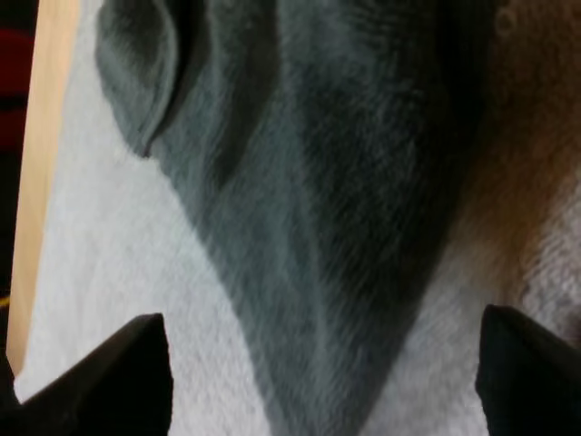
1. Along the viewing direction, how far away is point [93, 172]? Give it in cm.
The depth is 30.1 centimetres.
2. what is distance of point [83, 317] to the camera
Give it in cm.
It's 36.5 centimetres away.
3. what depth is point [542, 94] at
Give it in cm.
I'd say 11.2 centimetres.
